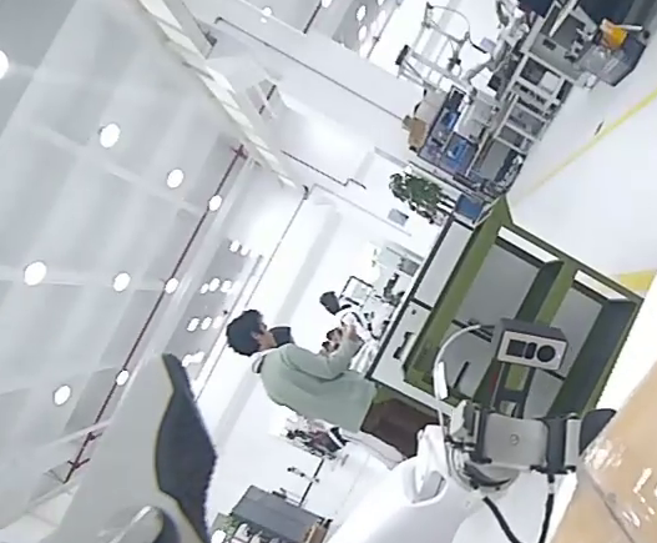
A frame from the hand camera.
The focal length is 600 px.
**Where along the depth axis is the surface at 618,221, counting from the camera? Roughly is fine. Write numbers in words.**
two hundred ninety-seven centimetres

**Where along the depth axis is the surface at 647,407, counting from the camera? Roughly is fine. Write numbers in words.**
thirty-seven centimetres

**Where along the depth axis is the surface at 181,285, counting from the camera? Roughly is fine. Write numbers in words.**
seven hundred fifty centimetres

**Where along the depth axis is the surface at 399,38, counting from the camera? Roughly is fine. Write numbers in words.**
six hundred seventy-three centimetres

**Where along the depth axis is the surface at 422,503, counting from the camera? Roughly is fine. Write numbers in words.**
fifty-nine centimetres

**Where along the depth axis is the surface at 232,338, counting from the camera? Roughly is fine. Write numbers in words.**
three hundred twenty-six centimetres

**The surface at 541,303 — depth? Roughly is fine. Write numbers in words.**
one hundred ninety-five centimetres

